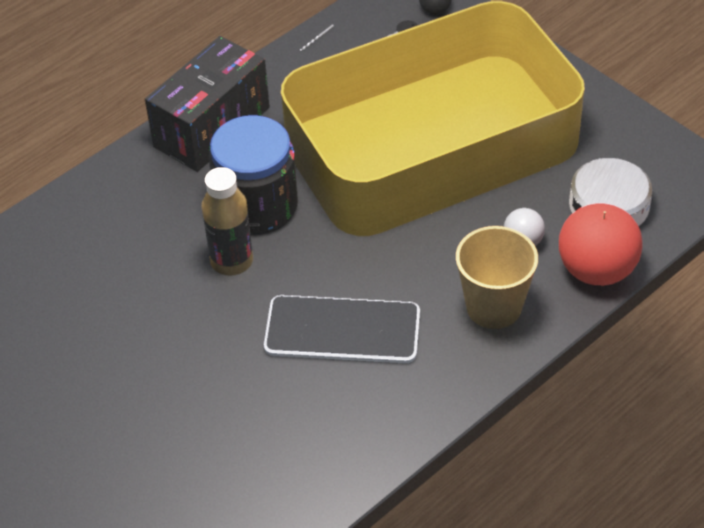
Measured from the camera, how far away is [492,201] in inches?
67.64

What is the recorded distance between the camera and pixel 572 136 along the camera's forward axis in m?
1.730

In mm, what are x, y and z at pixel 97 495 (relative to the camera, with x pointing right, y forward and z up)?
(-239, 1495, -218)

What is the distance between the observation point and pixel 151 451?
152.5 centimetres

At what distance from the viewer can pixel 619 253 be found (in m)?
1.584

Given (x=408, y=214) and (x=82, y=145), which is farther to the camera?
(x=82, y=145)

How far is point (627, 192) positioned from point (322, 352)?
0.369 meters

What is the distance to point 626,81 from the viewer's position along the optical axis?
2914mm

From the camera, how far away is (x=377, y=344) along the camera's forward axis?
1.588 metres

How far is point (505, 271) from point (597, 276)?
0.304ft

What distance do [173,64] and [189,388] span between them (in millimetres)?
1505

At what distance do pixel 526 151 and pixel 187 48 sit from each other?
1.422 m

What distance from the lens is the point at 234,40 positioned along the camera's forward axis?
3.018 m

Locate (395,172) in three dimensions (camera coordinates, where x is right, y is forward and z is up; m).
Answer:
(0.045, 1.634, 0.094)

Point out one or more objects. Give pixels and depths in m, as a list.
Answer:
- phone (342, 329): 1.602 m
- ball (526, 223): 1.642 m

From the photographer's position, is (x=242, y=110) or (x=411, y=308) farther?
(x=242, y=110)

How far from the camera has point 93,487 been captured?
150.1cm
